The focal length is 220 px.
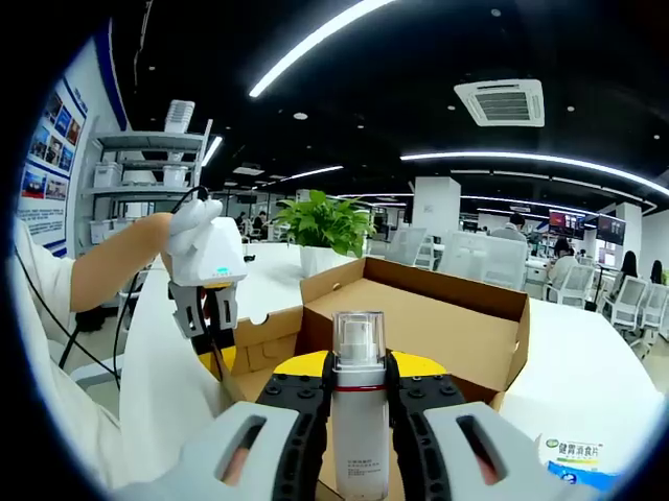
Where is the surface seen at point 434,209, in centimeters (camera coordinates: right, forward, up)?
(205.6, 519.0, 112.0)

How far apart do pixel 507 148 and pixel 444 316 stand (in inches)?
149.25

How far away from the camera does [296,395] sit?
0.221 ft

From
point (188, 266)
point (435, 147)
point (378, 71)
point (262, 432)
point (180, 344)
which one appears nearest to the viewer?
point (262, 432)

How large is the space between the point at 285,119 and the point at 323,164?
1866 millimetres

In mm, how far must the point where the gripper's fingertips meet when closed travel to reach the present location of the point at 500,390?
141

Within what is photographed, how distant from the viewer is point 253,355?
0.266m

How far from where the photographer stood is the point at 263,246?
1587 millimetres

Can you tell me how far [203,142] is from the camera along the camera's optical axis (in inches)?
64.77

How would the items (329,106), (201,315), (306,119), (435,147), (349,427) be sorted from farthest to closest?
(435,147) > (306,119) > (329,106) > (201,315) > (349,427)

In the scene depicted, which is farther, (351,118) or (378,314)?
(351,118)

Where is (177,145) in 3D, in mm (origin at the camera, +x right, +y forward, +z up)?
(-2002, 1687, 1242)

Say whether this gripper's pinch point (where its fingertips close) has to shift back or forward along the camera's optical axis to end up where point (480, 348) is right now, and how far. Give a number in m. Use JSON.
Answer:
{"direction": "forward", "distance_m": 0.075}

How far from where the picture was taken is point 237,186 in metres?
4.933

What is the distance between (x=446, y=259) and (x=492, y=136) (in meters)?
2.749

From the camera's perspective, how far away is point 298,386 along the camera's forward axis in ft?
0.237

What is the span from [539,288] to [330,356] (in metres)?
3.027

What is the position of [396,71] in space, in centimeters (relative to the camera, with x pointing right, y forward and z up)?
(47.4, 171.6, 195.1)

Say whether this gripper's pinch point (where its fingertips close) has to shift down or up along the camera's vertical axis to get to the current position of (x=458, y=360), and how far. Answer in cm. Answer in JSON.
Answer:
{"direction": "down", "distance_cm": 5.6}

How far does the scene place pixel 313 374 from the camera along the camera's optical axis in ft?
0.268

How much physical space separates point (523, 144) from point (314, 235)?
11.622 ft

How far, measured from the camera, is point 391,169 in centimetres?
480.3

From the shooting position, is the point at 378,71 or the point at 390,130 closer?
the point at 378,71

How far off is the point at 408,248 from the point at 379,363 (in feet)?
6.364

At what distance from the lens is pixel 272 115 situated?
283.2cm

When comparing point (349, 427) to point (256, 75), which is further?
point (256, 75)

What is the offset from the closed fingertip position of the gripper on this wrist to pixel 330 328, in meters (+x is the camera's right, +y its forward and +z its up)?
(-0.040, 0.158, -0.045)
